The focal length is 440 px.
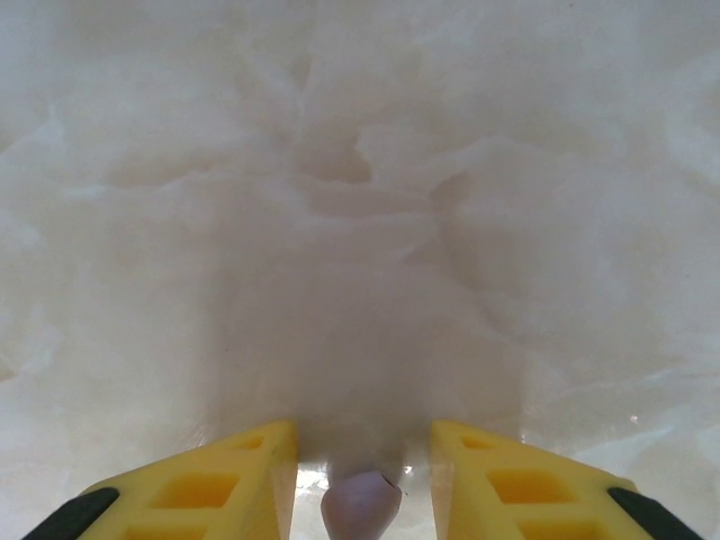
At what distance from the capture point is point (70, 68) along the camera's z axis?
8.1 cm

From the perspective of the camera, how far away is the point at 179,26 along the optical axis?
0.260 feet

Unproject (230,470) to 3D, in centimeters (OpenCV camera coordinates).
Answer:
(-2.1, 3.2, 7.1)

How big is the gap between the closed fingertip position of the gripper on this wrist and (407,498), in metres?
0.017

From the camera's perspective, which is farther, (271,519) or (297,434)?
(297,434)

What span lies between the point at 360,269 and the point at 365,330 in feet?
0.041

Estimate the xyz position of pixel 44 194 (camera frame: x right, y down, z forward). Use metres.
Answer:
(-0.062, -0.016, 0.086)

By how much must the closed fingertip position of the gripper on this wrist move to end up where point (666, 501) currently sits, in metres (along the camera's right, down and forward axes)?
(0.065, 0.013, 0.001)

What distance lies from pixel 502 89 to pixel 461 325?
0.147ft

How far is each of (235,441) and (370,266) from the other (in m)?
0.041

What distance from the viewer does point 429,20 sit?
7.7cm

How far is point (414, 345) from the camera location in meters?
0.089

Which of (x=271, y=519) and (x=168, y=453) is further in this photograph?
(x=168, y=453)

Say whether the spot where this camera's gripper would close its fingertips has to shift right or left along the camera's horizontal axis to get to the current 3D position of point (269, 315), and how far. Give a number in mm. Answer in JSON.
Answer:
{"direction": "left", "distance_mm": 19}

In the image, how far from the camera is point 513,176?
82 millimetres

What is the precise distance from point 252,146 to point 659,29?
0.075m

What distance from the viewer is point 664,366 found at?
0.088 m

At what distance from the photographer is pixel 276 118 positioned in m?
0.082

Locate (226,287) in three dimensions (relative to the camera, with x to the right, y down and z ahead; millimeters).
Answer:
(-27, 3, 88)

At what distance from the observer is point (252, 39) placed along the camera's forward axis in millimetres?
79

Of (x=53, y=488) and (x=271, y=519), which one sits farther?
(x=53, y=488)

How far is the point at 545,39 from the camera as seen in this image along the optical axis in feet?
0.254

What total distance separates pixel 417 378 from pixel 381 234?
0.100ft

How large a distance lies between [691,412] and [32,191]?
14.0cm
